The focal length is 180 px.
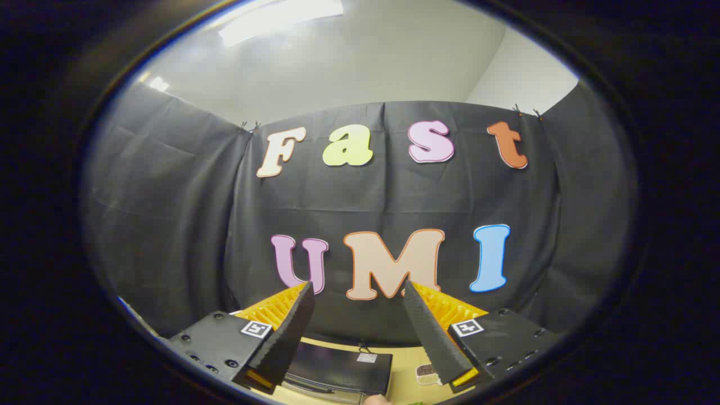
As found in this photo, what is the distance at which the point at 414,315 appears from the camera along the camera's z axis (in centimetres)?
10.5

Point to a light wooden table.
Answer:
[402,365]

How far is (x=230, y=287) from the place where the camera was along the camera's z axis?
74.4 cm

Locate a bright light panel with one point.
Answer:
(281, 17)

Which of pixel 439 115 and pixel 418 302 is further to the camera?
pixel 439 115

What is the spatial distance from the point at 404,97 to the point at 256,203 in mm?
1961

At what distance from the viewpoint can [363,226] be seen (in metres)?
0.671

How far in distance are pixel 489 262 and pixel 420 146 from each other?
582mm

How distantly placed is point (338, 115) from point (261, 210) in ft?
2.100

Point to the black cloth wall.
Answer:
(169, 225)

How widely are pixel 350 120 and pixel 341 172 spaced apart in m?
0.302

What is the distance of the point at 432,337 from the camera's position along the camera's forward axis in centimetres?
6.9

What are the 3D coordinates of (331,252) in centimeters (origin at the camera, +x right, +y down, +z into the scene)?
(-12.6, 18.9, 68.2)

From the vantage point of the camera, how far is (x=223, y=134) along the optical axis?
0.759 meters

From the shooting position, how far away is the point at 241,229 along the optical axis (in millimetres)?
793

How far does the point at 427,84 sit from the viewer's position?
1499mm

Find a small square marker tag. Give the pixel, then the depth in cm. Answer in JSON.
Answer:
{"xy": [256, 329], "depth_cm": 5.8}

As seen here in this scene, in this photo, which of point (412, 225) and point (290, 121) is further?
point (290, 121)

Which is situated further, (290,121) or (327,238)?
(290,121)

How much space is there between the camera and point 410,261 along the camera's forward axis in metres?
0.613

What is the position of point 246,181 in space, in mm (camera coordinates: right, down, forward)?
(-620, -172, 825)
